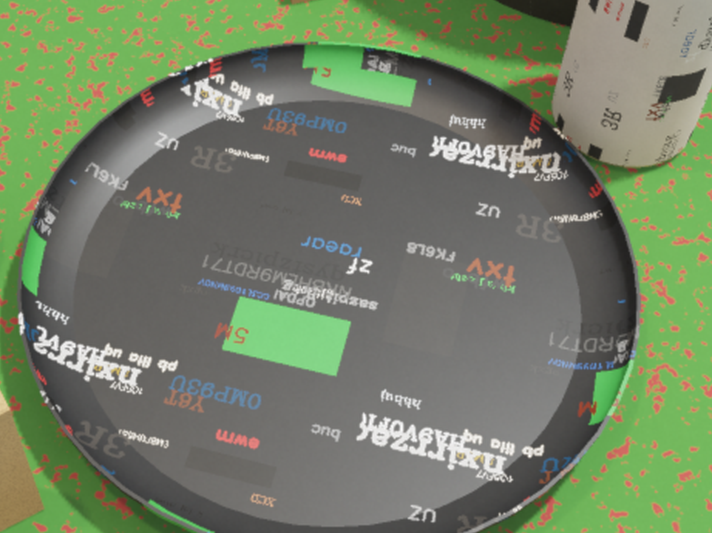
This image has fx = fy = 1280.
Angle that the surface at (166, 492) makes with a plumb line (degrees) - 62°
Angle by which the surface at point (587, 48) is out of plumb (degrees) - 0°
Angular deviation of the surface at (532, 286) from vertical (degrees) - 90°
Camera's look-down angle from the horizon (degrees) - 55°
